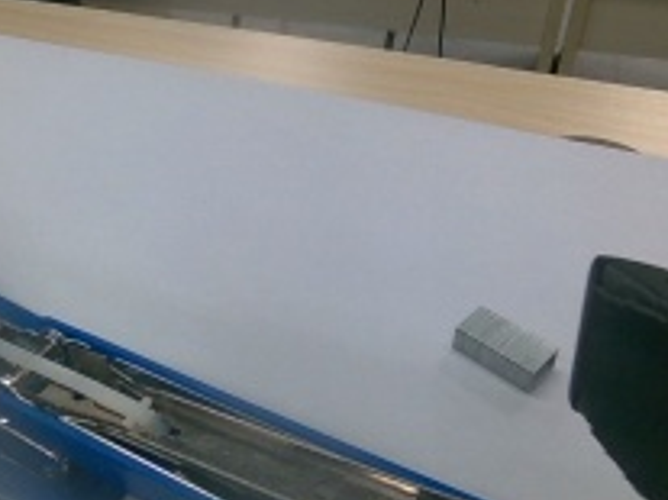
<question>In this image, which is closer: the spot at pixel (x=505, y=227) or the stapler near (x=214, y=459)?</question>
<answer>the stapler near (x=214, y=459)</answer>
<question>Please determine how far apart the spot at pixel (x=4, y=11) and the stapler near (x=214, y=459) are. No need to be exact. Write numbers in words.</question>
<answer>forty-five centimetres</answer>
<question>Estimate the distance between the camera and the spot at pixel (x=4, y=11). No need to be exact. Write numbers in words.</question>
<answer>forty-seven centimetres</answer>
